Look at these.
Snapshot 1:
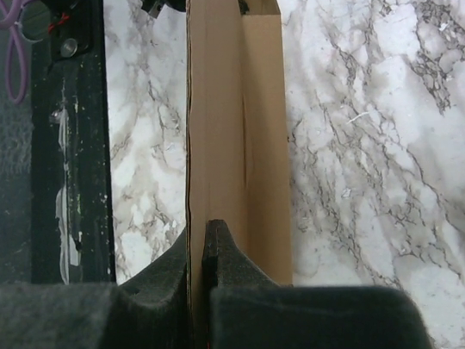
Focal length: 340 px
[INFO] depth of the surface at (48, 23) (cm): 52.1
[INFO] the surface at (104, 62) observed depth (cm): 47.2
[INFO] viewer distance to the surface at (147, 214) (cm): 40.3
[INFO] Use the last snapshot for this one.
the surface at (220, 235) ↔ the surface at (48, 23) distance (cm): 55.5
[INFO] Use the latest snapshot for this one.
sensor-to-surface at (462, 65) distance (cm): 33.3
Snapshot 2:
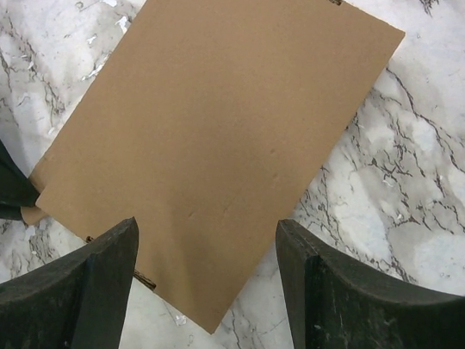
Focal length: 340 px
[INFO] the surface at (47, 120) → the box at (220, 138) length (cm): 13.8
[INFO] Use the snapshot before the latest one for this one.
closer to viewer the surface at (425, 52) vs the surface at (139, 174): surface at (425, 52)
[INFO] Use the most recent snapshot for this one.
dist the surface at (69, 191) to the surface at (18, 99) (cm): 10.3
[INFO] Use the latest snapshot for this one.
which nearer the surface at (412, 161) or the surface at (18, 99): surface at (412, 161)
